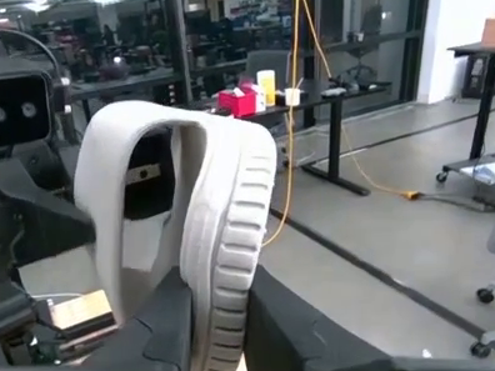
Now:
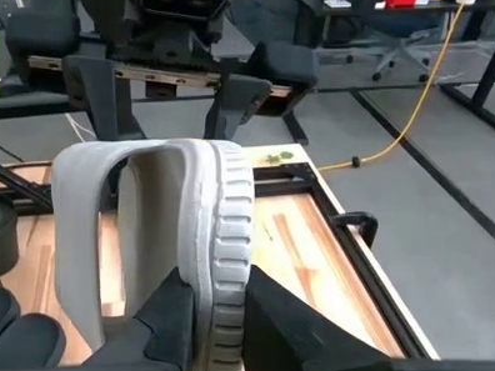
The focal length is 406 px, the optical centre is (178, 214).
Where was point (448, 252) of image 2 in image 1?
[358, 311]
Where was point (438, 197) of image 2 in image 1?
[333, 263]
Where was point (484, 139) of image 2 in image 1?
[349, 202]
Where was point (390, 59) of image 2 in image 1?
hidden
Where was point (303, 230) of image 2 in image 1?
hidden
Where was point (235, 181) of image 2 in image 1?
moved
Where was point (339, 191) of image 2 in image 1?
hidden
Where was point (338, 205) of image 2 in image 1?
hidden
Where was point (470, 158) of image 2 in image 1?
[345, 220]
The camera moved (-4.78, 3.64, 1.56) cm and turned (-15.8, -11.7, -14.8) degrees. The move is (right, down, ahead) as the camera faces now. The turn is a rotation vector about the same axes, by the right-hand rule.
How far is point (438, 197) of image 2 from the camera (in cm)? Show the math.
In image 1: (333, 263)
Lens distortion: small
With the camera's turn undone = (333, 263) rotated by (15.8, 11.7, 14.8) degrees = (430, 204)
Disparity in x = 430 - 438 = -8 px, too small to triangulate
Depth ≈ 229.3 cm
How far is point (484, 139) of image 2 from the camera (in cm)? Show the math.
In image 1: (349, 202)
Lens distortion: small
With the camera's turn undone = (349, 202) rotated by (15.8, 11.7, 14.8) degrees = (478, 143)
Disparity in x = 478 - 484 = -6 px, too small to triangulate
Depth ≈ 278.9 cm
